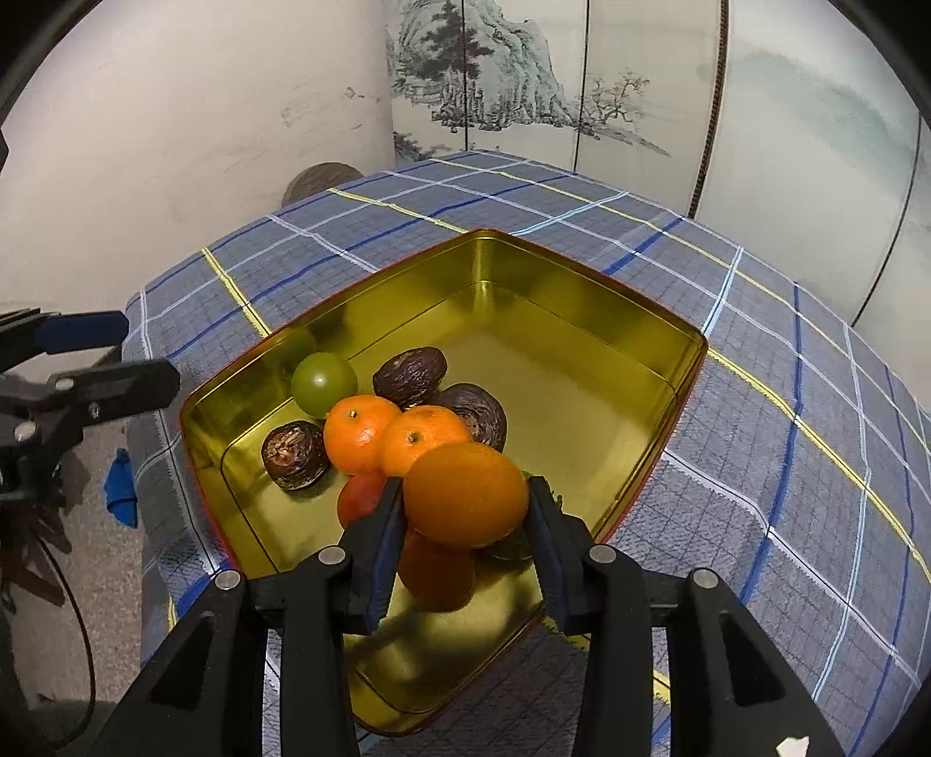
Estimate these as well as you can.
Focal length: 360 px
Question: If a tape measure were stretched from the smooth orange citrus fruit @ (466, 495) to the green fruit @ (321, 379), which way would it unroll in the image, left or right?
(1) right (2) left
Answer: (2)

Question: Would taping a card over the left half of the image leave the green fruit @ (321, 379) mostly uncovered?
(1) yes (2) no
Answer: (2)

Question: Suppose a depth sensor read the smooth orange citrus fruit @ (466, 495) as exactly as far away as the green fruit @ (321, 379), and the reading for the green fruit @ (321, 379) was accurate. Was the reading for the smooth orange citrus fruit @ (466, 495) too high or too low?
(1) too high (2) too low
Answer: (1)

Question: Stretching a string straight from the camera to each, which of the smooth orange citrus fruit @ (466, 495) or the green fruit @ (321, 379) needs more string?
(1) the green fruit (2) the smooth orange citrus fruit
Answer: (1)

